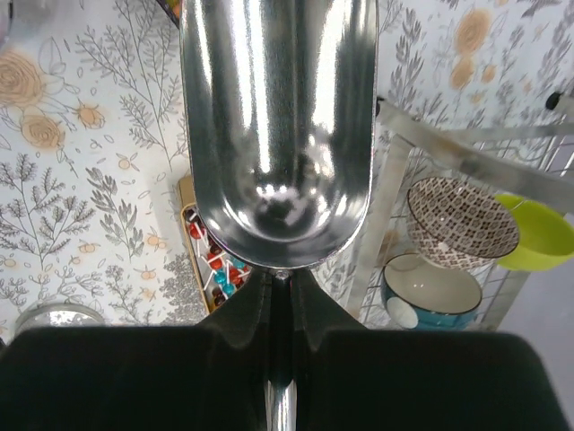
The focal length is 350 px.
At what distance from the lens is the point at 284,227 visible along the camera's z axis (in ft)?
0.393

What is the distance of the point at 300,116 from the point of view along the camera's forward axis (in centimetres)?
11.3

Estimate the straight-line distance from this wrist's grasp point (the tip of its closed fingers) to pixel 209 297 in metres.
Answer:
0.298

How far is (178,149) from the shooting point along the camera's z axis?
323mm

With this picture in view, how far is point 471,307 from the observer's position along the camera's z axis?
1.270 ft

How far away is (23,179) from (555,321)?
0.737 metres

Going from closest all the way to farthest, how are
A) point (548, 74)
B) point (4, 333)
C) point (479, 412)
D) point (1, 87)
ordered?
point (479, 412) → point (1, 87) → point (4, 333) → point (548, 74)

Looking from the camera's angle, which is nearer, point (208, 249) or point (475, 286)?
point (208, 249)

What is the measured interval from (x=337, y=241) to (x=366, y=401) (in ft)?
0.290

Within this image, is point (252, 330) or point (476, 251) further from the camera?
point (476, 251)

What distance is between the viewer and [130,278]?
0.384 metres

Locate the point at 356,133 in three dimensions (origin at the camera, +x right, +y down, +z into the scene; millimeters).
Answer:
(22, -28, 113)

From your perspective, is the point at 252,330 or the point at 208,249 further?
the point at 208,249

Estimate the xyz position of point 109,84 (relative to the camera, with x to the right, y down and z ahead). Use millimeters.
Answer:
(-141, -107, 277)

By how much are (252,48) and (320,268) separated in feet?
1.283

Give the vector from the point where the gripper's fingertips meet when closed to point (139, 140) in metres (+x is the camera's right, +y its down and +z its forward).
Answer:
(-0.128, -0.088, 0.158)

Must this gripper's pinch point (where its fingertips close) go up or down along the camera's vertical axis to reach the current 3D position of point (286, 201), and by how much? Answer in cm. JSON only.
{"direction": "up", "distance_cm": 2.5}

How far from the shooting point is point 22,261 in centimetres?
33.4

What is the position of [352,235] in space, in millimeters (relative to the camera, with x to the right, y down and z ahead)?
(22, 5, 118)

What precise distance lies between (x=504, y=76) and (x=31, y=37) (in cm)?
45.5

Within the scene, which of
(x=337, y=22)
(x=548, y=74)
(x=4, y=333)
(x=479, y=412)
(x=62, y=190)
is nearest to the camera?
(x=479, y=412)

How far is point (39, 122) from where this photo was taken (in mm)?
275

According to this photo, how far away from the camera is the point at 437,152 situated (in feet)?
0.930

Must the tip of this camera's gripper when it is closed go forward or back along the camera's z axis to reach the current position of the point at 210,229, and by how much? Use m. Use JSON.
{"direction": "back", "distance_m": 0.032}

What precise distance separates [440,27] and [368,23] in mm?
298

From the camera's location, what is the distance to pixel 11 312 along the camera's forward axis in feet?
1.178

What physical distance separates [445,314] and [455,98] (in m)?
0.239
